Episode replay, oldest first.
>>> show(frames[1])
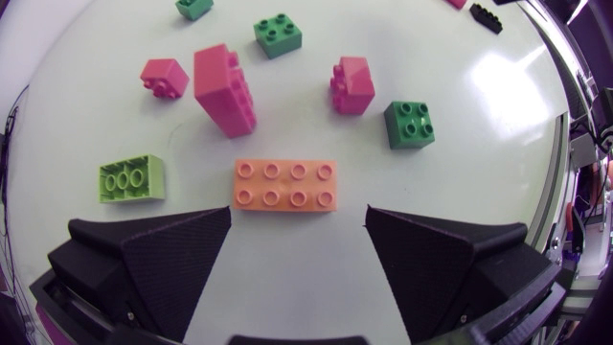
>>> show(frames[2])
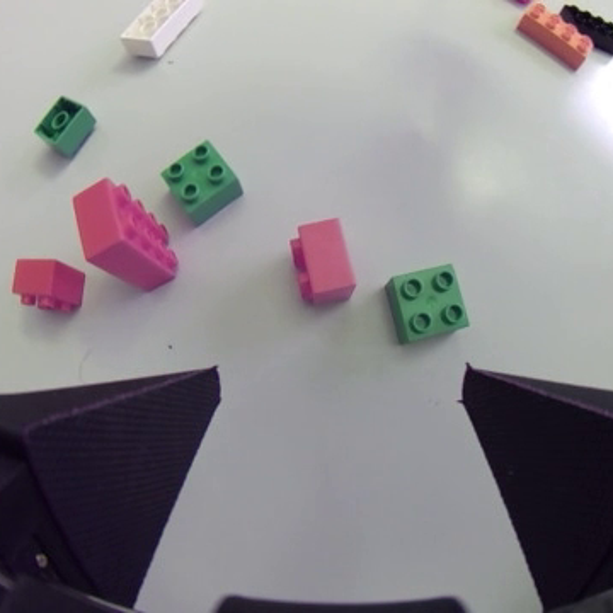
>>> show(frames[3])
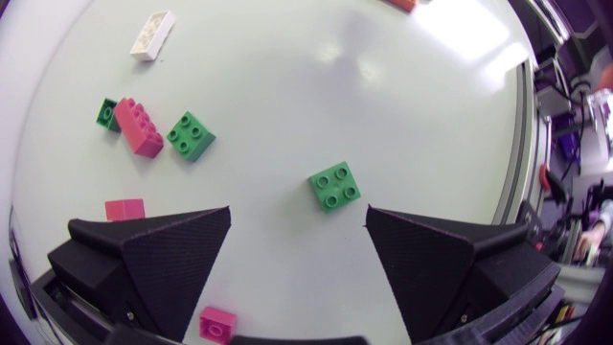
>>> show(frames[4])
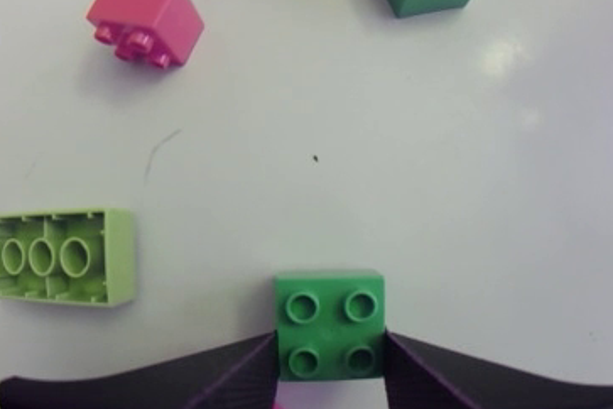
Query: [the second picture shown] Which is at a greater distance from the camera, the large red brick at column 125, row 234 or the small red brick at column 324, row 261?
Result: That's the small red brick.
